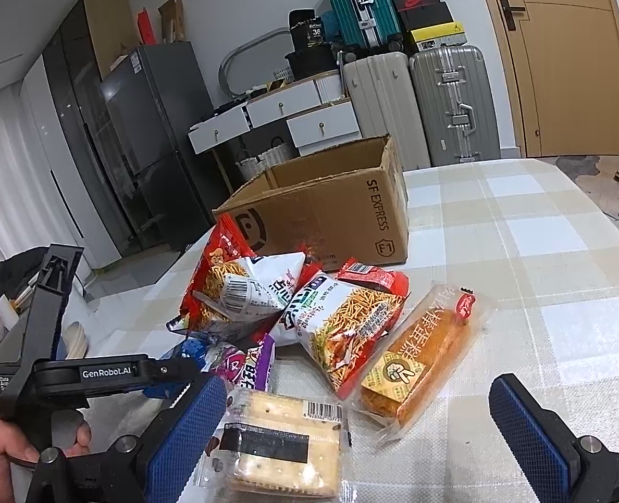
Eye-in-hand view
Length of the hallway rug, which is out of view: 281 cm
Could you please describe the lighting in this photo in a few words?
Bright, even indoor lighting.
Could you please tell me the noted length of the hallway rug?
281 cm
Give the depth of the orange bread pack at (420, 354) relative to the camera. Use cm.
18.6
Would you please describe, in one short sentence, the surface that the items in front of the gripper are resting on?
They are on a table covered with a pale checked tablecloth.
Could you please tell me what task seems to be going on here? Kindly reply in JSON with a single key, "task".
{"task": "picking up packaged snacks with a gripper, possibly to pack them into a box"}
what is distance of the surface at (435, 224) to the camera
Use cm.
38.8
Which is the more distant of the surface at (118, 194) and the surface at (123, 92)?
surface at (118, 194)
